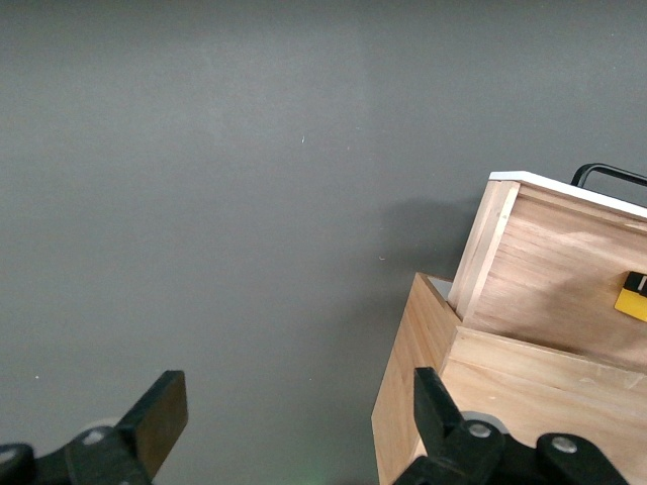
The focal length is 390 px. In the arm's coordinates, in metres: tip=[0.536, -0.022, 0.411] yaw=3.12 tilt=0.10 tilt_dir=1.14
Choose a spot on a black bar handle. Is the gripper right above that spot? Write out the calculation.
Black bar handle: pixel (584, 171)
Going straight down, the gripper lands at: (331, 236)
Offset right in the picture ≈ 0.269 m
Offset up in the picture ≈ 0.089 m
Picture right, in the arm's axes = (cos(yaw), sin(yaw)) = (cos(3.12), sin(3.12)) = (-1.000, 0.022)
Picture up, in the arm's axes = (-sin(yaw), cos(yaw)) = (-0.022, -1.000)
Move = offset right · picture right + offset up · picture up = 0.269 · (-1.000, 0.022) + 0.089 · (-0.022, -1.000) = (-0.271, -0.083) m
New position = tip + move = (0.536, -0.022) + (-0.271, -0.083) = (0.265, -0.105) m
Distance to move = √((-0.271)² + (-0.083)²) = 0.283 m
Lined up (within 0.02 m)? 0.283 ≥ 0.02, so no
